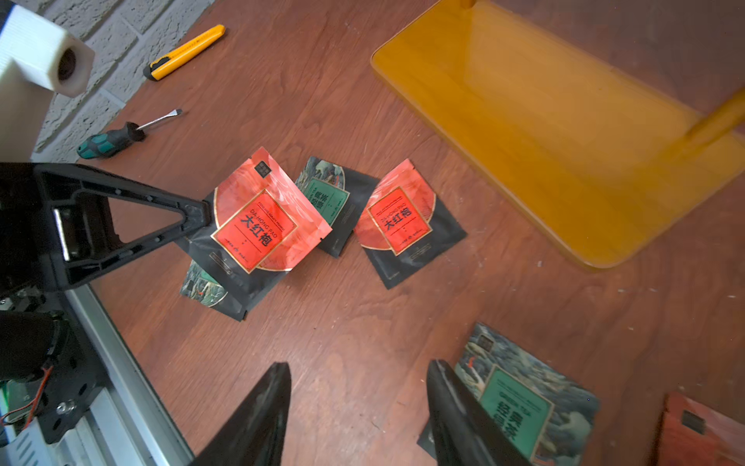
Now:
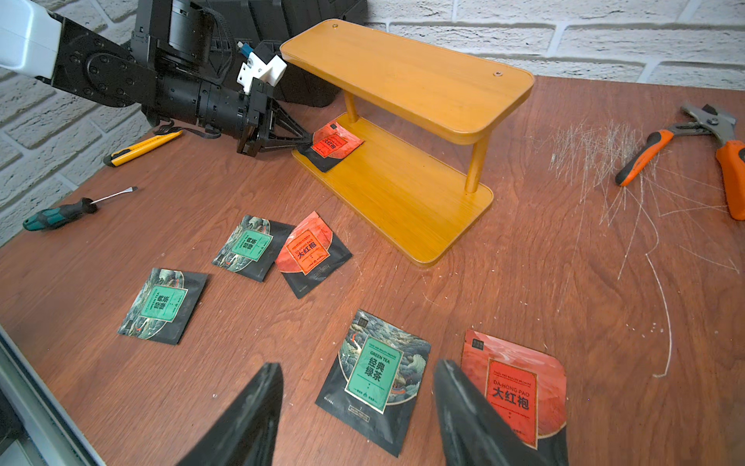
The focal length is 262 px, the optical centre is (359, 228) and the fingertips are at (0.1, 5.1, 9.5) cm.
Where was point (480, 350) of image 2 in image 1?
[697, 434]
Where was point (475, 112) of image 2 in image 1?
out of view
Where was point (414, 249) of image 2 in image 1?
[578, 239]
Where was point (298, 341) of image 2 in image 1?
[389, 347]
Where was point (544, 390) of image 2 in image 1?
out of view
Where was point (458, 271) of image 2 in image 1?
[658, 287]
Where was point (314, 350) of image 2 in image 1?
[412, 366]
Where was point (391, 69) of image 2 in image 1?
out of view
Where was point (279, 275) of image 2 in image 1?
[360, 250]
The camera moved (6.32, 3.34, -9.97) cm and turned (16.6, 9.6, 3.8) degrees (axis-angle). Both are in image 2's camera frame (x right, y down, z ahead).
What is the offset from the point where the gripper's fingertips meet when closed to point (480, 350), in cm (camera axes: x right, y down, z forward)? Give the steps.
In image 1: (697, 434)
Lens distortion: small
Corrected for the turn = (697, 434) rotated by (-16.6, -9.6, -3.8) degrees = (686, 501)
Disparity in x = 686 − 480 = 206 px
Pixels from centre = 686 − 359 = 327 px
Depth = (focal length × move right − pixels from centre × move ahead) ÷ disparity = (262 × 6.32 − 327 × (-9.97)) ÷ 206 = (1655.84 − (-3260.19)) ÷ 206 = 4916.03 ÷ 206 = 23.9 cm
Right of the camera ≈ 11.1 cm
Down from the camera ≈ 10.4 cm
From the fingertips = (right, down, depth) − fingertips = (11.1, 10.4, 23.9) − (0.1, 5.1, 9.5) = (11.0, 5.3, 14.4) cm
Would closing now pinch that exact spot? no
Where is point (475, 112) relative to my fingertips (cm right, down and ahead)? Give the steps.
In image 1: out of view, so can't triangulate
Estimated depth ≈ 21.0 cm
Right of the camera ≈ 9.3 cm
Down from the camera ≈ -8.7 cm
From the fingertips = (right, down, depth) − fingertips = (9.3, -8.7, 21.0) − (0.1, 5.1, 9.5) = (9.2, -13.8, 11.5) cm
Would closing now pinch that exact spot? no
